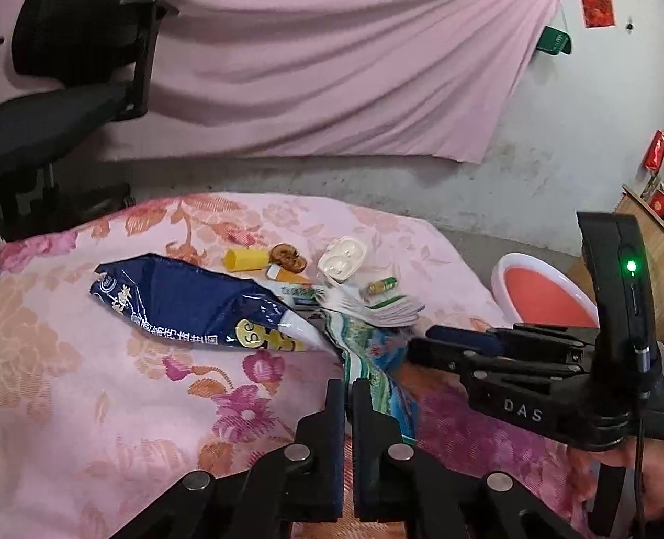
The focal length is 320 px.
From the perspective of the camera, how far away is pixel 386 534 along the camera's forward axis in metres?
0.091

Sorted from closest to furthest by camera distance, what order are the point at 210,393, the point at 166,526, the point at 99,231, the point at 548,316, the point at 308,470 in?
the point at 166,526, the point at 308,470, the point at 210,393, the point at 99,231, the point at 548,316

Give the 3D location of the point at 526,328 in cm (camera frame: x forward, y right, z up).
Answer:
(18.7, 13.2, -3.7)

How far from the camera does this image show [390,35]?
2.555 ft

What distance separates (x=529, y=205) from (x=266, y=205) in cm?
173.2

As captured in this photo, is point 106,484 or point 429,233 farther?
point 429,233

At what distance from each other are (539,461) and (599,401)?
0.086 meters

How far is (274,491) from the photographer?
0.058 m

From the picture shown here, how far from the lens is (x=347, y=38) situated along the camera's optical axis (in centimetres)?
75.9

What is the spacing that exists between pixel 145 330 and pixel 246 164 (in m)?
0.976

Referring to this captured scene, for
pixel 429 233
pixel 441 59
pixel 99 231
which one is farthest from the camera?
pixel 441 59

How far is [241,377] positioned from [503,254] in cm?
169.4

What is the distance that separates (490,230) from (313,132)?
1149 mm

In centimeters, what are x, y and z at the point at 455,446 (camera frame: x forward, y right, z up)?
(14.2, 6.6, -9.3)

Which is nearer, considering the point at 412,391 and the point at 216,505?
the point at 216,505

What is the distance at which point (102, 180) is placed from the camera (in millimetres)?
839

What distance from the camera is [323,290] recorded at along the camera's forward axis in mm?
181

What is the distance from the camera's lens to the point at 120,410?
102 mm

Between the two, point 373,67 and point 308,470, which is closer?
point 308,470

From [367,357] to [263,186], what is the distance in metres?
1.024

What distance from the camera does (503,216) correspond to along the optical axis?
1547 millimetres

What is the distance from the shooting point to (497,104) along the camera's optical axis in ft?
3.189

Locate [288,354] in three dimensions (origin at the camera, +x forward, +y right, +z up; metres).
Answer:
(0.158, -0.023, -0.043)
